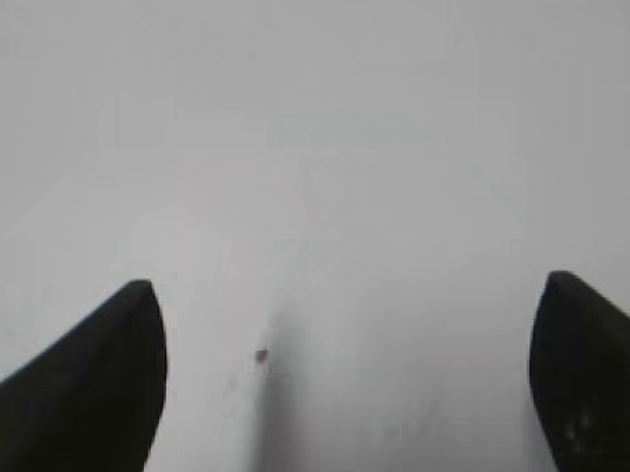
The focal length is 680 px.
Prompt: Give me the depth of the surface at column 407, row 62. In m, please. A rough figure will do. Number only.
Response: 0.20

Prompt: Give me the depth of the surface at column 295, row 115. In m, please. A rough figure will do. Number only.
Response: 0.20

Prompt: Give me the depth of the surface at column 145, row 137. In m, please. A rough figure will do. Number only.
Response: 0.20

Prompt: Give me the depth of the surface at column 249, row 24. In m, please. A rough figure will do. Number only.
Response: 0.21

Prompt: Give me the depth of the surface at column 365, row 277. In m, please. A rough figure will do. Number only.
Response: 0.19

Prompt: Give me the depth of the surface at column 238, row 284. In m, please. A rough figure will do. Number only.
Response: 0.19

